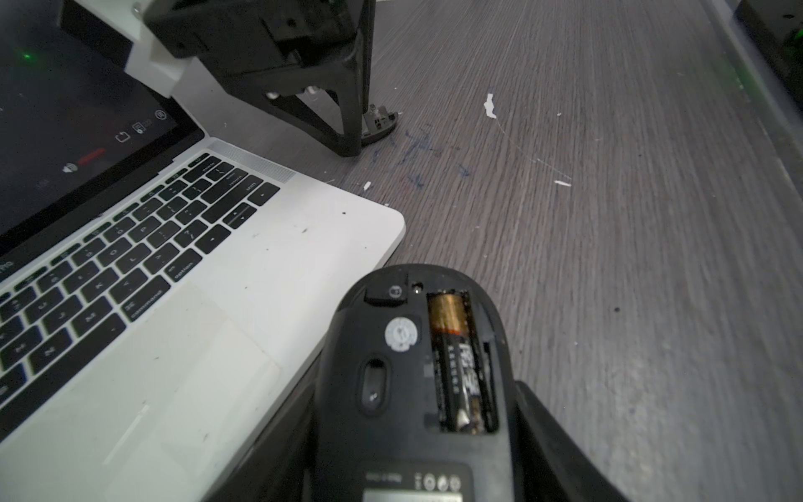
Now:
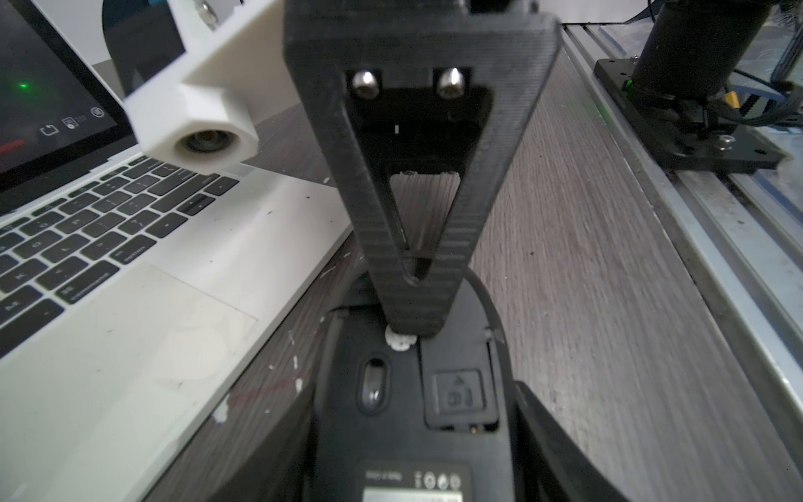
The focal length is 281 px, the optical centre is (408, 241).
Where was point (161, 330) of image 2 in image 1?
[197, 363]
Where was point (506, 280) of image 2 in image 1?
[576, 348]
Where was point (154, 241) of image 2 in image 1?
[201, 257]
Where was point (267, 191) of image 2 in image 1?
[304, 203]
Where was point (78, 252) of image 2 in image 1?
[141, 264]
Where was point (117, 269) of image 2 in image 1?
[168, 286]
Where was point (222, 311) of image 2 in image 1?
[250, 349]
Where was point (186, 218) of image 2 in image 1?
[229, 232]
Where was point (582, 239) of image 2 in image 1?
[697, 294]
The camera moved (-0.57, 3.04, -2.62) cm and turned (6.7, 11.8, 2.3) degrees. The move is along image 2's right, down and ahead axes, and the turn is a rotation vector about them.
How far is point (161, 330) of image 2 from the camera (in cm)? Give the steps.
Same point in image 1: (197, 363)
Lens distortion: small
Corrected for the turn = (197, 363) rotated by (-6.7, -11.8, -2.3) degrees = (74, 450)
Disparity in y = 450 − 330 = 120 px
Pixels from centre = 450 − 241 = 209 px
Depth = (focal length × move down − pixels from centre × move ahead) ÷ disparity = (281 × 3.04 − 209 × (-2.62)) ÷ 120 = (854.24 − (-547.58)) ÷ 120 = 1401.82 ÷ 120 = 11.7 cm
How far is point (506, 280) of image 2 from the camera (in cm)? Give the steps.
Same point in image 1: (576, 348)
Lens distortion: small
Corrected for the turn = (576, 348) rotated by (-6.7, -11.8, -2.3) degrees = (516, 369)
Disparity in y = 369 − 280 = 89 px
Pixels from centre = 369 − 241 = 128 px
Depth = (focal length × move down − pixels from centre × move ahead) ÷ disparity = (281 × 3.04 − 128 × (-2.62)) ÷ 89 = (854.24 − (-335.36)) ÷ 89 = 1189.6 ÷ 89 = 13.4 cm
